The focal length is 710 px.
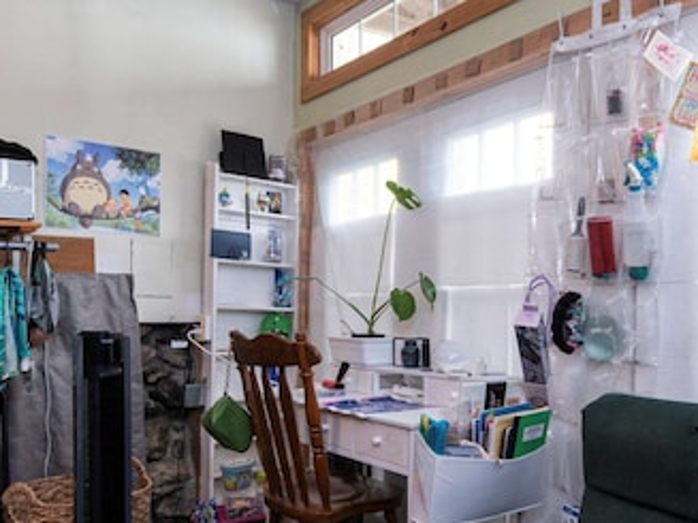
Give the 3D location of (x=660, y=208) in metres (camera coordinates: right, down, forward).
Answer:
(0.98, -0.17, 2.20)

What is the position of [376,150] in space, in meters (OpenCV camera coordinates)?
(0.15, -0.56, 3.62)

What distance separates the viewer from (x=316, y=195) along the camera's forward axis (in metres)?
4.08

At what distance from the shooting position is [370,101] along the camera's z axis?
3657mm

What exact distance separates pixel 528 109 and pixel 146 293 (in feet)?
6.93

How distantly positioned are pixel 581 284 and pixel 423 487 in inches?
34.1

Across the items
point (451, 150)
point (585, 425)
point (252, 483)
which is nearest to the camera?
point (585, 425)

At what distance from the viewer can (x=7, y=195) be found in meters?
3.04

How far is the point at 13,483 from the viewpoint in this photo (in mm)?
3106

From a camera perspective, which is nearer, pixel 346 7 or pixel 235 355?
pixel 235 355

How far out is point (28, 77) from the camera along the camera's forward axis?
11.5 feet

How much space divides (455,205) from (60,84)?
2022 millimetres

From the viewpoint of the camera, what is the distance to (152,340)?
12.1 feet

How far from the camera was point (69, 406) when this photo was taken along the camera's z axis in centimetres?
330

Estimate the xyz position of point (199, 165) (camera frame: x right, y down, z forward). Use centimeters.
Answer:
(-81, -52, 394)

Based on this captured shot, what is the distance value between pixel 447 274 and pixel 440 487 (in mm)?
1152

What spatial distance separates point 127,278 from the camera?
3503 millimetres

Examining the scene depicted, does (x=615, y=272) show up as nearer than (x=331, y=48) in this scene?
Yes

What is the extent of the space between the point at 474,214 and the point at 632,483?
4.55ft

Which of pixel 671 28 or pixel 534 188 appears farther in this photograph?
pixel 534 188

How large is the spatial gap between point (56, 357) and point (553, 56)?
8.22ft

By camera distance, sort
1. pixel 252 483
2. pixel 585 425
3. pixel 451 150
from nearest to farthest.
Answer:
1. pixel 585 425
2. pixel 451 150
3. pixel 252 483

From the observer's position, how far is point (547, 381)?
250cm
